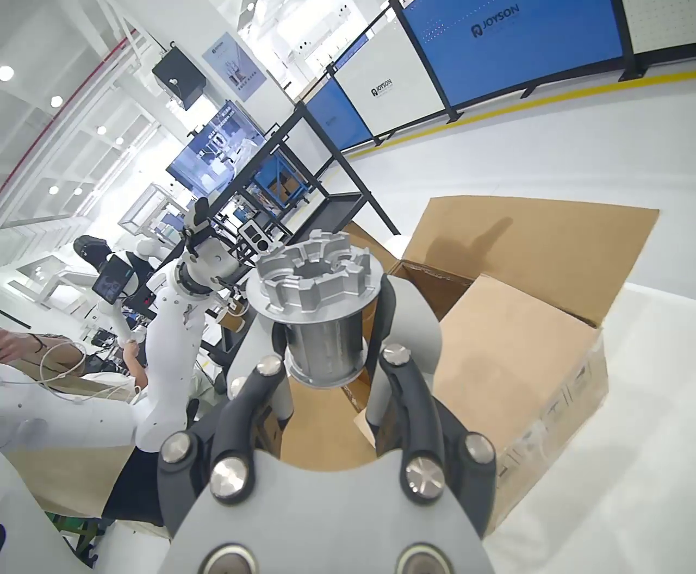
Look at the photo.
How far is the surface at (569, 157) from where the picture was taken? 131.4 cm.
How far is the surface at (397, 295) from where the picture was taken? 10.2 cm.
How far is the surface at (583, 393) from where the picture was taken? 25.9 cm.
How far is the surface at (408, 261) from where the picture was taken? 46.1 cm.
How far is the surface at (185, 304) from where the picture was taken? 46.1 cm.
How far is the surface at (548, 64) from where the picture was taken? 162.0 cm.
